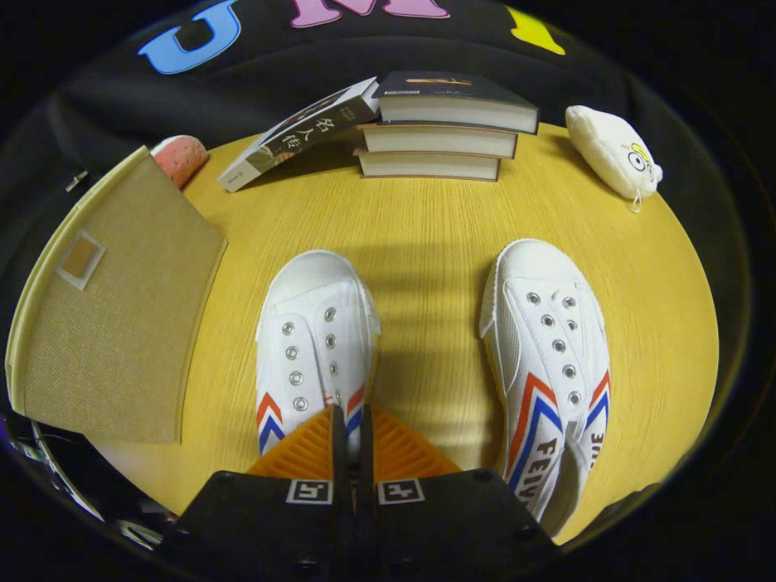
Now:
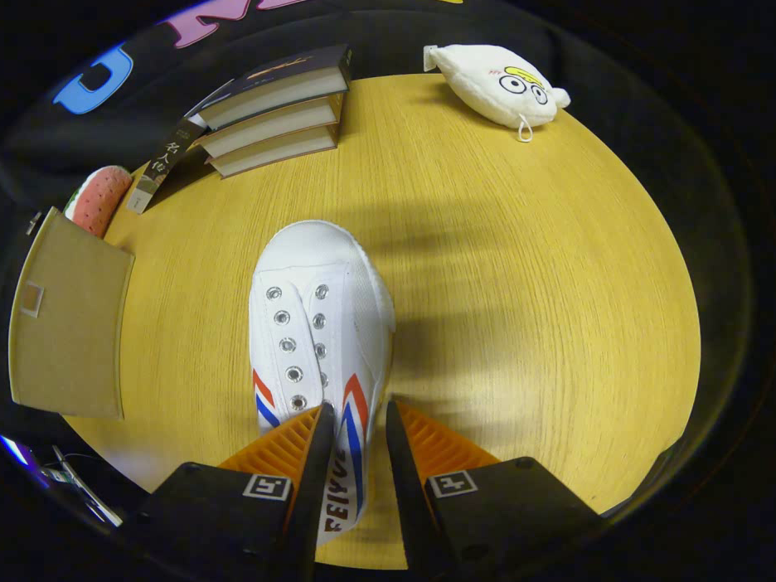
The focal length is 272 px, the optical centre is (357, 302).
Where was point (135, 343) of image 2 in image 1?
[220, 345]
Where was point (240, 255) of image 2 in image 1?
[414, 267]
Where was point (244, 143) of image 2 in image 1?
[411, 147]
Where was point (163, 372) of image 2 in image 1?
hidden
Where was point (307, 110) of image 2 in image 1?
[489, 138]
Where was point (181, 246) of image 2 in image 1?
[311, 240]
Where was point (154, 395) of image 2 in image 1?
[249, 416]
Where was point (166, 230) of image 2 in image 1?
[280, 217]
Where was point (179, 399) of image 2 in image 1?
hidden
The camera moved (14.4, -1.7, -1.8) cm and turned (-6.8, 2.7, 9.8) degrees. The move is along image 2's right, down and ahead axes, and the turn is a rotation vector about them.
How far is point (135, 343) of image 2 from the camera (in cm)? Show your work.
Match in image 1: (220, 345)
Lens distortion: too large to triangulate
Depth: about 25.7 cm
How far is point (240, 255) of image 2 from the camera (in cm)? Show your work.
Match in image 1: (414, 267)
Lens distortion: too large to triangulate
Depth: about 24.4 cm
